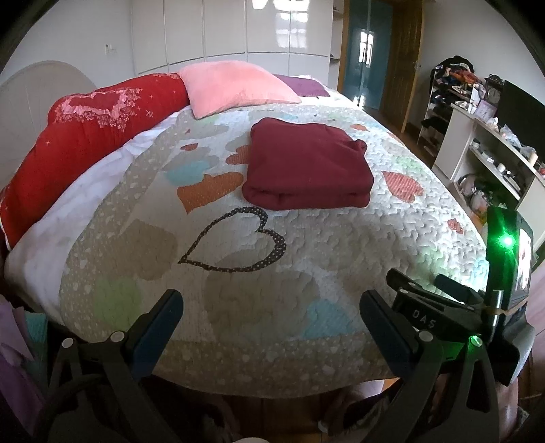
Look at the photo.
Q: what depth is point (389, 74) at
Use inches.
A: 81.4 in
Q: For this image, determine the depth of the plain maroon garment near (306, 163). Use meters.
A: 0.259 m
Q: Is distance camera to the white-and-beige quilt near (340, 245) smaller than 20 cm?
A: no
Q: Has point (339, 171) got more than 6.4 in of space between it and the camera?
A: yes
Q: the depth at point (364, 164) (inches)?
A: 10.2 in
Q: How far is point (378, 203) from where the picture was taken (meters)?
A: 0.305 m
